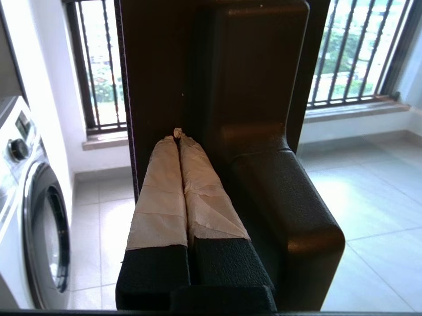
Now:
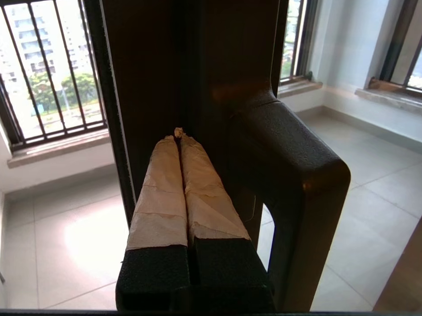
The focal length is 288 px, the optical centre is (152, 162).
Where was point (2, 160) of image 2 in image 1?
[78, 142]
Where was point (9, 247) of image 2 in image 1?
[76, 222]
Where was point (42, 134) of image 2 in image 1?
[116, 123]
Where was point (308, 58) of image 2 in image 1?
[398, 77]
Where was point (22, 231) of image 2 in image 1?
[88, 210]
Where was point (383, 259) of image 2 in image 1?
out of view
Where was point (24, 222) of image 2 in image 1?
[91, 202]
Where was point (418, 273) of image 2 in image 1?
out of view
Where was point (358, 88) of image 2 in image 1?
out of view
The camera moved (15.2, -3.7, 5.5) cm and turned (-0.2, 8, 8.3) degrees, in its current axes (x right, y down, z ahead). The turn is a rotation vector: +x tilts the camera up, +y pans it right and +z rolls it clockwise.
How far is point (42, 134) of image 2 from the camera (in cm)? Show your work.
Match in image 1: (116, 123)
Lens distortion: small
With the camera's turn undone = (116, 123) rotated by (0.2, -8, -8.3) degrees = (69, 130)
Parallax in x = 69 - 42 = 27 px
Pixels from centre = 69 - 152 = -83 px
Depth = (focal length * move right - pixels from centre * move ahead) / parallax = (288 * 15.2 - (-83) * 5.5) / 27 = (4377.6 - (-456.5)) / 27 = 4834.1 / 27 = 179.0 cm
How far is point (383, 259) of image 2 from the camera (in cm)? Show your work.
Match in image 1: out of view, so can't triangulate
Depth by eye: about 122.2 cm
